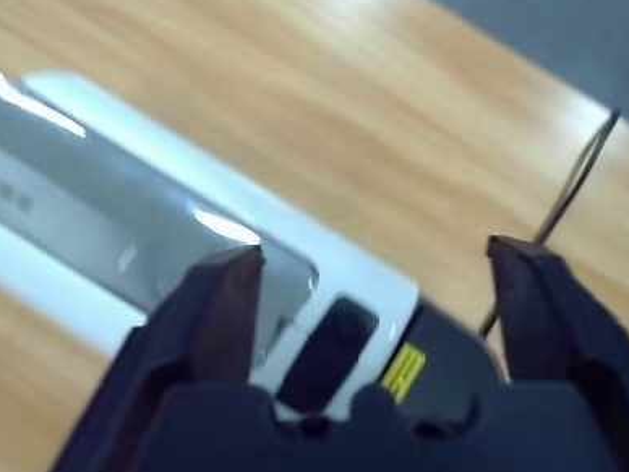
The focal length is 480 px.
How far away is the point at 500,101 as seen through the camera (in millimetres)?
464

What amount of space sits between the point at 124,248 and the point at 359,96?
32.3 cm

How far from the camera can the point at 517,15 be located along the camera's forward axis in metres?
1.404

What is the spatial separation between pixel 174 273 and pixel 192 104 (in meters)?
0.301

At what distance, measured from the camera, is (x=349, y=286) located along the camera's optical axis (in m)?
0.191

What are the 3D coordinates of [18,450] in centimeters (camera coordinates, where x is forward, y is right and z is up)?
(37.4, -22.0, -16.0)

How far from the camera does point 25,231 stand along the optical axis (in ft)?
0.649

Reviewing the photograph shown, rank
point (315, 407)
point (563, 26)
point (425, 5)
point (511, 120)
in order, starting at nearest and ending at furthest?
point (315, 407) < point (511, 120) < point (425, 5) < point (563, 26)

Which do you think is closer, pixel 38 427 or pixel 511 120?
pixel 38 427

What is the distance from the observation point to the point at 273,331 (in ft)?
0.604

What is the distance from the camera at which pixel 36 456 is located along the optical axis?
372 mm

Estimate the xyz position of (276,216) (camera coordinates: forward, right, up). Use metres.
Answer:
(0.209, -0.016, 0.008)

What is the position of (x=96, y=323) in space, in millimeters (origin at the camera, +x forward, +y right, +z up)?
(199, -85, -35)

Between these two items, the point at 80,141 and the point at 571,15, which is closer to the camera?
the point at 80,141

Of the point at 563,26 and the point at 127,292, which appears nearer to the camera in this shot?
the point at 127,292

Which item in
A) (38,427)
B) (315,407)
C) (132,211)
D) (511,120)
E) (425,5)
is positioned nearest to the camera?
(315,407)

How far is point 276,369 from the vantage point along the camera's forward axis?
0.180m

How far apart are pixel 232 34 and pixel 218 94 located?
0.064m

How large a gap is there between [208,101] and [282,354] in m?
0.333

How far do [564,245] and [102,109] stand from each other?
384 mm

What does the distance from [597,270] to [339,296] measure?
34.1 cm

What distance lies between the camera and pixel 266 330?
0.605 ft

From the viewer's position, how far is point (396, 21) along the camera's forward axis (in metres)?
0.487
